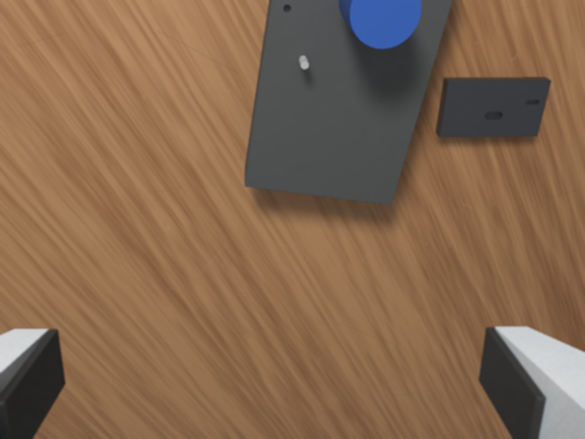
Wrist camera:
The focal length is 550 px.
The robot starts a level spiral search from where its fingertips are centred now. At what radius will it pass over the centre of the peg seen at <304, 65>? 33 mm
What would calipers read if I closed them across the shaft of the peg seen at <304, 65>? 6 mm
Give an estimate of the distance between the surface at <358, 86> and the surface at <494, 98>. 125 mm
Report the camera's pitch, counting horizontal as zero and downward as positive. 60 degrees
